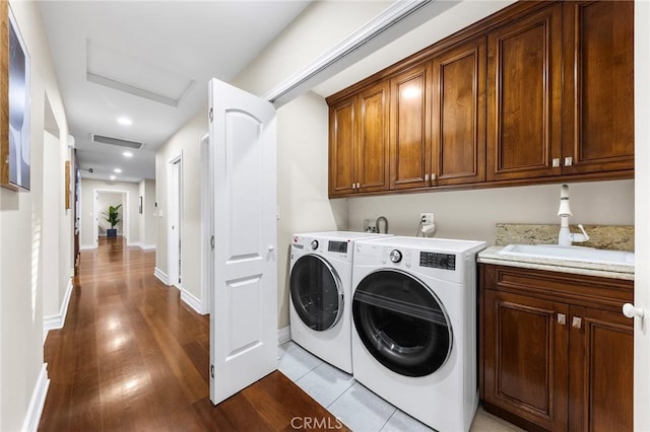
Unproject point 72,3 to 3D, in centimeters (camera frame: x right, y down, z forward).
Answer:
(-160, -135, 159)

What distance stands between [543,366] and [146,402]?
7.29 ft

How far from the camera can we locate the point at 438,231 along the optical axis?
2.16 meters

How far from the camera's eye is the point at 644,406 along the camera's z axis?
64 cm

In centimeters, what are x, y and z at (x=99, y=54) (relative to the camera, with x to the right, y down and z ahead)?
(-191, -137, 213)

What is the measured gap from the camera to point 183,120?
343cm

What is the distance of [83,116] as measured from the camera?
3299 mm

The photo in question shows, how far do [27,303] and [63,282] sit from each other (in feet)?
7.61

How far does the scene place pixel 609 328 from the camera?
3.52 ft

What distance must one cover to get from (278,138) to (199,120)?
5.19 ft

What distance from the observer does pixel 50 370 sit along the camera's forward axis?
1.84 metres

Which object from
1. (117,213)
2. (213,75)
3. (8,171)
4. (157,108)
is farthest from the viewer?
(117,213)

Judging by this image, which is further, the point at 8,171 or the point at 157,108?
the point at 157,108

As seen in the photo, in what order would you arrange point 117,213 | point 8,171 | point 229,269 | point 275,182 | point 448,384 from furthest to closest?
point 117,213 → point 275,182 → point 229,269 → point 448,384 → point 8,171

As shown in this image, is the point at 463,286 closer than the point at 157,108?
Yes

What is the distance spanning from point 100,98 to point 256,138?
2.45 m

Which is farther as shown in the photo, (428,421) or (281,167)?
(281,167)

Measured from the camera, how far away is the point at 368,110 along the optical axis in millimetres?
2305

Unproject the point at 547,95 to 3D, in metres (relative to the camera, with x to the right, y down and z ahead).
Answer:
(1.25, -0.68, 1.41)

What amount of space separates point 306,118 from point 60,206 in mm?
2917

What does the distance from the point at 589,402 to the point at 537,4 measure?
80.3 inches

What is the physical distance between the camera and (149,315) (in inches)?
112

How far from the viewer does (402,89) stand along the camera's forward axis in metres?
2.04
